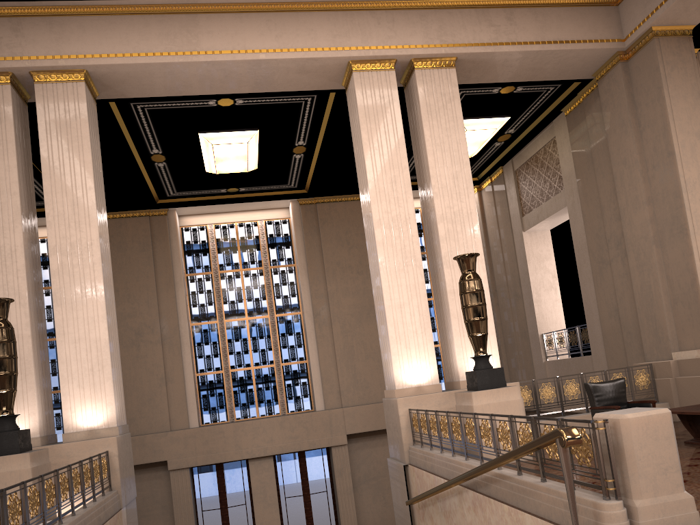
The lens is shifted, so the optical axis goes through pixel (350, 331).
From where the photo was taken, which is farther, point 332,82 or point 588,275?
point 588,275

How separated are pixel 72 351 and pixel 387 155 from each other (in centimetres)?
556

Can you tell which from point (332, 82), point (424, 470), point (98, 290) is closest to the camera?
point (424, 470)

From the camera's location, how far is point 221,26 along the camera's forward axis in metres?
9.17

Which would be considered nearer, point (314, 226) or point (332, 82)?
point (332, 82)

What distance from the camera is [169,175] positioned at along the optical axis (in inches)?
541

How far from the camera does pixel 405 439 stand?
8.82 metres

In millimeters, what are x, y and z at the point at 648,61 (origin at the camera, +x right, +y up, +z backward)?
(4947, 4473, -9986)

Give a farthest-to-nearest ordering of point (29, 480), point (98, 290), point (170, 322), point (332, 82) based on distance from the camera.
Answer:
point (170, 322), point (332, 82), point (98, 290), point (29, 480)

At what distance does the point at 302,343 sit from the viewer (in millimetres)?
16399

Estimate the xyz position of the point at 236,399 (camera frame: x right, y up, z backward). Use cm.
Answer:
(-302, -180, -1596)

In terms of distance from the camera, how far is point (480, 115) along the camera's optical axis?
12.7 metres

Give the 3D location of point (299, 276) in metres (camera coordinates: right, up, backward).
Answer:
(-1.34, 1.46, -16.00)

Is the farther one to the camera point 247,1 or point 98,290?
point 247,1

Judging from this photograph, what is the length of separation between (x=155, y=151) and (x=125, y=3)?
3749mm

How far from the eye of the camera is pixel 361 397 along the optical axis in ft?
52.0

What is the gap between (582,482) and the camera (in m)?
4.33

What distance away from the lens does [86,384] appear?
27.7ft

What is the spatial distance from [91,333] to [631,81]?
9.78 metres

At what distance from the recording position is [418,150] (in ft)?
33.2

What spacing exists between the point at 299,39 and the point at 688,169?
6.49 metres

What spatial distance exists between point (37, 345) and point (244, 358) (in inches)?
303

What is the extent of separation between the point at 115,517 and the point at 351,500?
843 centimetres
